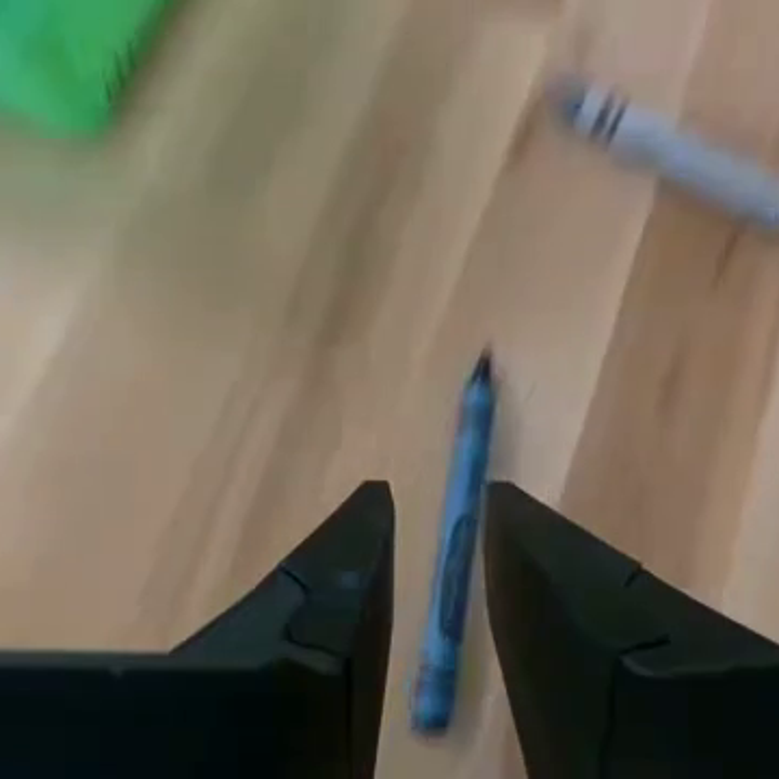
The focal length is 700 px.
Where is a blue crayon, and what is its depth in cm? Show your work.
Position in the image: (436, 682)
Edge pixels: (428, 733), (482, 351)
Apparent size = √((482 - 428)² + (733 - 351)²) = 386 px
Physical size ≈ 9.3 cm
Distance from the camera = focal length × physical size / apparent size = 700 × 9.3 / 386 = 16.9 cm
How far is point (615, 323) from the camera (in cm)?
18.9
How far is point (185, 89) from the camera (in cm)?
20.3
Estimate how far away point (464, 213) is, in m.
0.196
